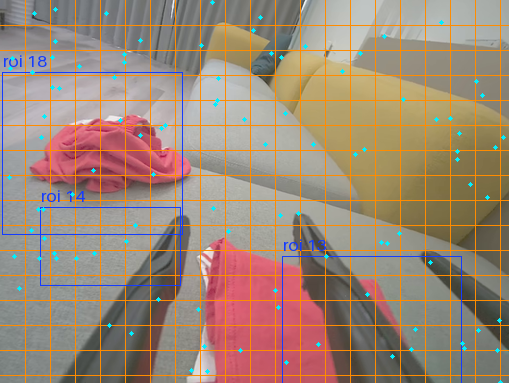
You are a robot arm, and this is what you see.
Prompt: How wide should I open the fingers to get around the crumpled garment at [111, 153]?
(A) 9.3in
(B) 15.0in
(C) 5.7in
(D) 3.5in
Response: D

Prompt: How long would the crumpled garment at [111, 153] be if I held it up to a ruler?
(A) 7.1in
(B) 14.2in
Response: A

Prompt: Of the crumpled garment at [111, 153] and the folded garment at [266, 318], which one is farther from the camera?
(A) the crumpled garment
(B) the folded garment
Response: A

